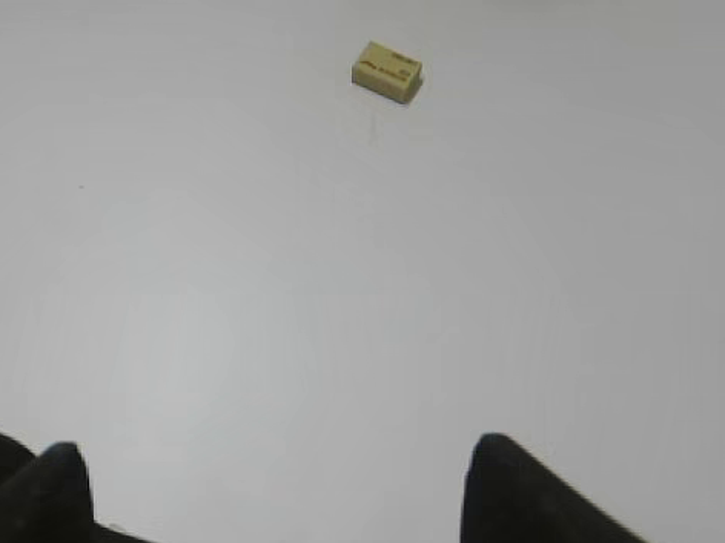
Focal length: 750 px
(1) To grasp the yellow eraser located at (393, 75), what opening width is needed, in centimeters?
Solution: 2.2 cm wide.
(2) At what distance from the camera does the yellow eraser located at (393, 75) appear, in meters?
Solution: Maybe 0.393 m.
